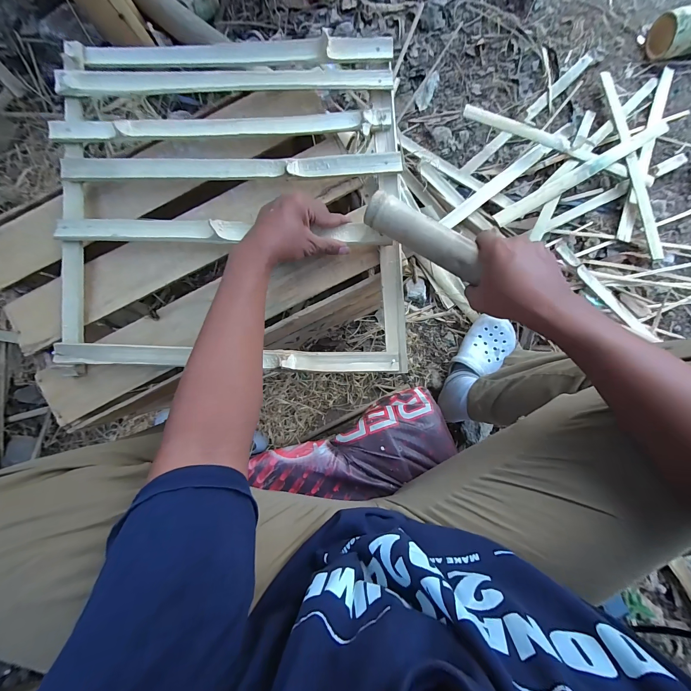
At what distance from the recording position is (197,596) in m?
0.214

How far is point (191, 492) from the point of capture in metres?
0.261

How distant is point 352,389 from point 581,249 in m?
0.688

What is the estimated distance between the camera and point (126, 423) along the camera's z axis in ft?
2.575

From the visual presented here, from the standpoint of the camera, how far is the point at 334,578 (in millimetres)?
267

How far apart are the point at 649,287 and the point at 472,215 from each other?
0.474m

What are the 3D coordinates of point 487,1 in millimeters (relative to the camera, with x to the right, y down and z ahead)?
(379, -916, 817)

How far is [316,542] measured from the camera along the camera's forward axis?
0.350m

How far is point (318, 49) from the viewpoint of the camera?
44.7cm

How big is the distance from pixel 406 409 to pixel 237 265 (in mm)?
381

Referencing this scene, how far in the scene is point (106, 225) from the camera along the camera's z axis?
45.2cm

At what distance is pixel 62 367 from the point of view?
446 mm

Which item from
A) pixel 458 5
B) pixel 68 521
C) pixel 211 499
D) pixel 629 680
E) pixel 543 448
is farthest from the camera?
pixel 458 5

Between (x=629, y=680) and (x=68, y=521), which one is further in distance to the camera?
(x=68, y=521)

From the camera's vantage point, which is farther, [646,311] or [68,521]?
[646,311]

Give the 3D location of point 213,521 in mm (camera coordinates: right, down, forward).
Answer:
(-110, 146, 255)

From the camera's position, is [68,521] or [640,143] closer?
[68,521]

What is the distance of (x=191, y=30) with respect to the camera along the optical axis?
0.789m

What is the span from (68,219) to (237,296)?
34.1 cm

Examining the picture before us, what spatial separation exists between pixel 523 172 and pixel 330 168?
1.945ft

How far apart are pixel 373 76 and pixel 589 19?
82.3 centimetres

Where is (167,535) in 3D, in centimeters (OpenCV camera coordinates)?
(-13.5, 14.5, 23.3)

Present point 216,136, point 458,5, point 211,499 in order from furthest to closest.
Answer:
point 458,5
point 216,136
point 211,499
